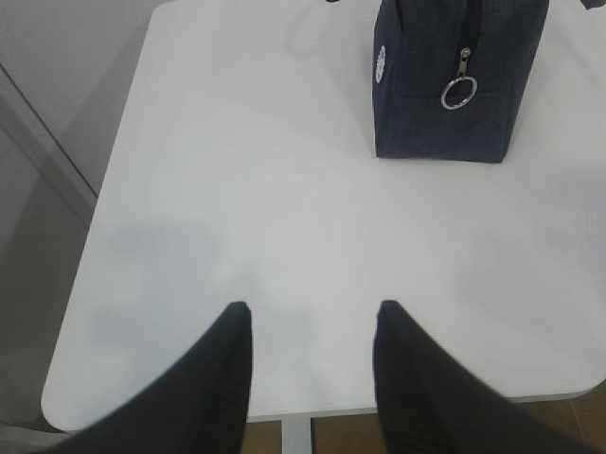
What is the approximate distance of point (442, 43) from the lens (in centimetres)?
36.1

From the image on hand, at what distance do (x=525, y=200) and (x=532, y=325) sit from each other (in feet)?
0.40

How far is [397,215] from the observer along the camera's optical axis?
1.398 ft

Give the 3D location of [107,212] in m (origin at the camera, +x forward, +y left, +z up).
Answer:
(0.465, 0.194, -0.001)

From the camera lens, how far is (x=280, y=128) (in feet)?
1.68

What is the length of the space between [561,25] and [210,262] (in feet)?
1.63

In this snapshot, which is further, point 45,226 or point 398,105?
point 45,226

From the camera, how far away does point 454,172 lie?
449mm

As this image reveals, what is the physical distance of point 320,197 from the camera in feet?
1.47

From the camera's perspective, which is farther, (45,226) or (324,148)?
(45,226)

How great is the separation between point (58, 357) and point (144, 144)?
240mm

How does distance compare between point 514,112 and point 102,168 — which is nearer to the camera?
point 514,112

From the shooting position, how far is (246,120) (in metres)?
0.53

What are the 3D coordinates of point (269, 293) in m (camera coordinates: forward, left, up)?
(0.393, 0.028, -0.069)

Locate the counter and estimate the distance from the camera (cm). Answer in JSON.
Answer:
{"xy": [237, 217], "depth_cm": 44.5}

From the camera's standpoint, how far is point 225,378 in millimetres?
90

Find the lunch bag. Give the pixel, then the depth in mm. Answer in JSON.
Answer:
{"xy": [445, 85], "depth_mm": 384}

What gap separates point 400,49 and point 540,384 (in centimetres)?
27.0

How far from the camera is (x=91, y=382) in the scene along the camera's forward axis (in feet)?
1.19
